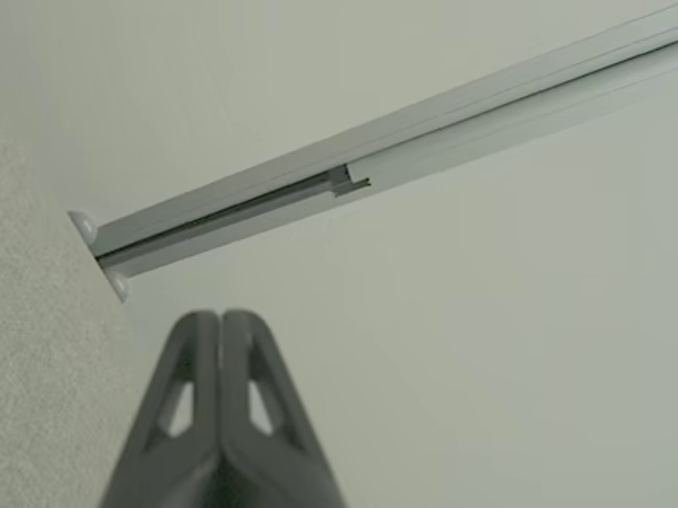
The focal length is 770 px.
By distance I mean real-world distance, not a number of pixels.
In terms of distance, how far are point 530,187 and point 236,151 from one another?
27.0 cm

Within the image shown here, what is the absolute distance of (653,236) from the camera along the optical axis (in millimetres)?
753

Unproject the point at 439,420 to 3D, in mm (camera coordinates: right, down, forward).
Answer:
(105, 179, 841)

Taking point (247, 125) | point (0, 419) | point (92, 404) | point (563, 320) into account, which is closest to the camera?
point (0, 419)

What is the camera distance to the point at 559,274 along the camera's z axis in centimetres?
76.9

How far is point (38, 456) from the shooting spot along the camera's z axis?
0.284 m

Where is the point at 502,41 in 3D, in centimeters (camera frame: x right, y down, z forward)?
(13.3, -17.6, 67.6)

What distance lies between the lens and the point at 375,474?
87.1cm

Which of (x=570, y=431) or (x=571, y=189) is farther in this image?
(x=570, y=431)

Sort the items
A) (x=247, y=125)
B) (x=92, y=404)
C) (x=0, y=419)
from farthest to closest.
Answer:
1. (x=247, y=125)
2. (x=92, y=404)
3. (x=0, y=419)

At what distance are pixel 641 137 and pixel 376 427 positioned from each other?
38.6 centimetres

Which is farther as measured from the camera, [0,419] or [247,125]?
[247,125]

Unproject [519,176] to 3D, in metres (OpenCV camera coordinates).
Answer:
(0.160, -0.069, 0.731)

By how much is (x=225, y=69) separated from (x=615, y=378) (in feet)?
1.615

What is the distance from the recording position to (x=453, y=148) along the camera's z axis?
710 mm

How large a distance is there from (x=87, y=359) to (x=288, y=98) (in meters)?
0.393

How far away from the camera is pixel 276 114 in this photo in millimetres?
699

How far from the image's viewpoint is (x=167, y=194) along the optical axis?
0.728 m

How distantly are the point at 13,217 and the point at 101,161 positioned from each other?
390mm

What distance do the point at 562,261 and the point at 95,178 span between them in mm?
450

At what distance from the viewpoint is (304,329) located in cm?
79.6

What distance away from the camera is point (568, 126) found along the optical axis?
2.319ft
